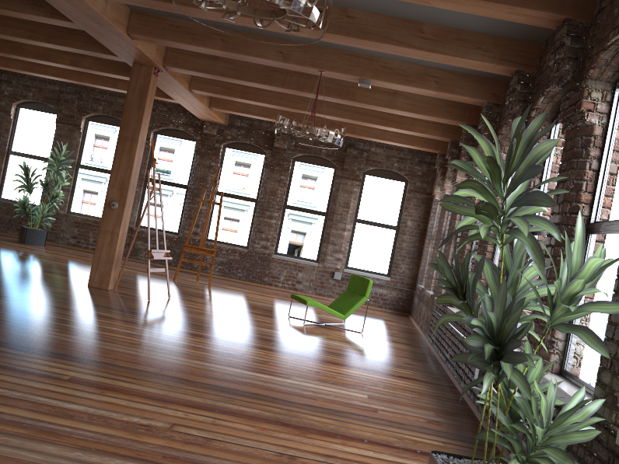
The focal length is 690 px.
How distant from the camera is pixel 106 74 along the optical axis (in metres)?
11.0

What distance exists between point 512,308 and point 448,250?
7.40 meters

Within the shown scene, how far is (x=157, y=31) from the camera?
7895 millimetres

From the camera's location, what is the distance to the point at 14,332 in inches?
232

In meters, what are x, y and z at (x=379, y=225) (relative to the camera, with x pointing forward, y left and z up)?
(14.13, -1.45, 0.14)

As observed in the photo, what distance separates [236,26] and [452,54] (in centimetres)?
292

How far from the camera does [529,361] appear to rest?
3115 mm

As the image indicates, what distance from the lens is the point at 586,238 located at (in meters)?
4.54

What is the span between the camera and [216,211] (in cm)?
1437

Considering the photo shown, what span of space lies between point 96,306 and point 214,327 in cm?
135

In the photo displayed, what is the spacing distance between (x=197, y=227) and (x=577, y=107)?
34.3ft

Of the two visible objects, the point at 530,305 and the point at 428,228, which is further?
the point at 428,228

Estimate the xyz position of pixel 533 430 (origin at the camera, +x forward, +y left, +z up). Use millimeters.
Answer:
(3275, -1077, -952)

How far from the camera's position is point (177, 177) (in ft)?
47.4

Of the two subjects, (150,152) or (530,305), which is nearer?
(530,305)

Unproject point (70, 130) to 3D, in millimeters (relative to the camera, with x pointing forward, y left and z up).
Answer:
(14435, 4935, 2091)

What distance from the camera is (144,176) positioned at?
14.4 metres

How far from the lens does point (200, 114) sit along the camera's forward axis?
13.2 metres

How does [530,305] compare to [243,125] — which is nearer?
[530,305]

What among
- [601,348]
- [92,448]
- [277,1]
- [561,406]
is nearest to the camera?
[601,348]

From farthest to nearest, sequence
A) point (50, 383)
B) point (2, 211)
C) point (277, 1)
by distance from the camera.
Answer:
point (2, 211) → point (50, 383) → point (277, 1)

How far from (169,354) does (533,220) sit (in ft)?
12.9

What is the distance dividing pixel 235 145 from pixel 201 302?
5.21 metres
